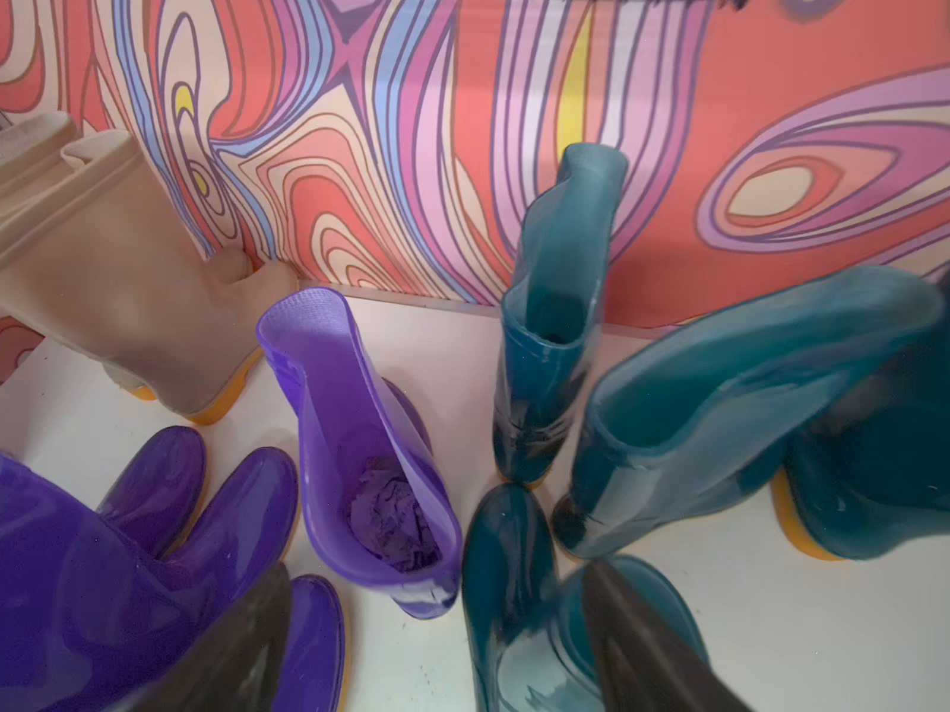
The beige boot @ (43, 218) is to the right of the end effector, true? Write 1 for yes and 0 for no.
0
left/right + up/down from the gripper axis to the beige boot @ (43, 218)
left by 28.9 cm / up by 4.2 cm
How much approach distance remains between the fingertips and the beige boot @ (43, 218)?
23.3 cm
